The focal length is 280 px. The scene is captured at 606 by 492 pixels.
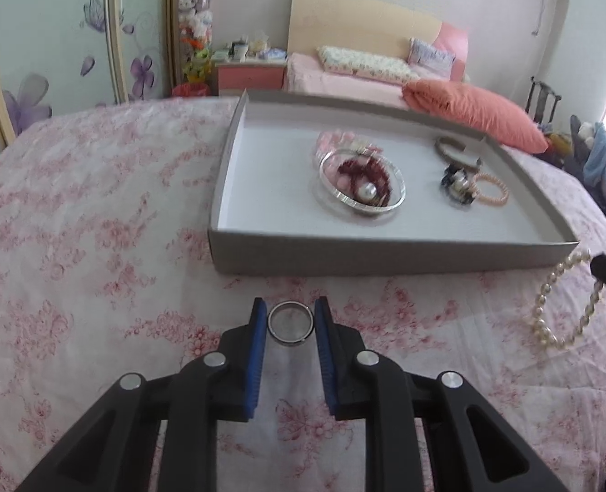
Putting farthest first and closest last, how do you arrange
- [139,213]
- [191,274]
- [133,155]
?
[133,155], [139,213], [191,274]

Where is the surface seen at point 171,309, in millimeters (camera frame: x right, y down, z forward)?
(-68, 34, 132)

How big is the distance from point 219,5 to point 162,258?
2.16m

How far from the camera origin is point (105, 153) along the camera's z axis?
0.22 m

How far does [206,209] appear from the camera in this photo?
0.18m

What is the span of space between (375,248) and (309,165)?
0.382 ft

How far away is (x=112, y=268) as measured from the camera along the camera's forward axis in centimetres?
14.0

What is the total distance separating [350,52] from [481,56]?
1356mm

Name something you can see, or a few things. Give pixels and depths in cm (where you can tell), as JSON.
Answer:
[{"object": "pearl", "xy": [363, 185], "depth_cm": 19.4}, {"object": "silver ring", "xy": [290, 322]}, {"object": "nightstand", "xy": [247, 74], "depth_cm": 154.0}, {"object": "black bead bracelet", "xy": [456, 181]}, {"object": "grey tray", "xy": [338, 256], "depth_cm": 14.3}]

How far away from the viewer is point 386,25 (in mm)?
1513

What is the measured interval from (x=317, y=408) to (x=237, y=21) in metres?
2.23

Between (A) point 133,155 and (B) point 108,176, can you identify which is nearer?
(B) point 108,176

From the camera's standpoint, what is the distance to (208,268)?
0.15m

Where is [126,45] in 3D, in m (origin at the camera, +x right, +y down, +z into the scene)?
(-0.908, -1.042, 0.945)

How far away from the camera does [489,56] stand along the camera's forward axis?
1673mm

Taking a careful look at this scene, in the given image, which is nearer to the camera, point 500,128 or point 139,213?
point 139,213

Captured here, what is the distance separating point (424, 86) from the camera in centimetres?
112.7

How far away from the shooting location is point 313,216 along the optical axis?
18.9cm
